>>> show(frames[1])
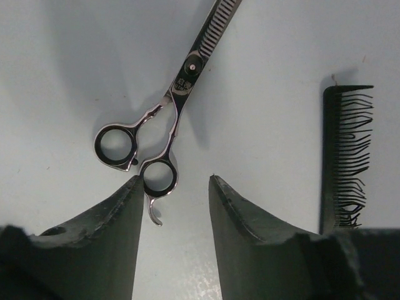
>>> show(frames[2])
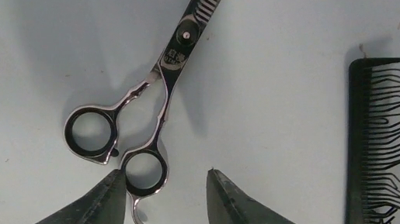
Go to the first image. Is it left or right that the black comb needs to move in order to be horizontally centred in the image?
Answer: left
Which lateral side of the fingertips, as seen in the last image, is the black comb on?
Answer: right
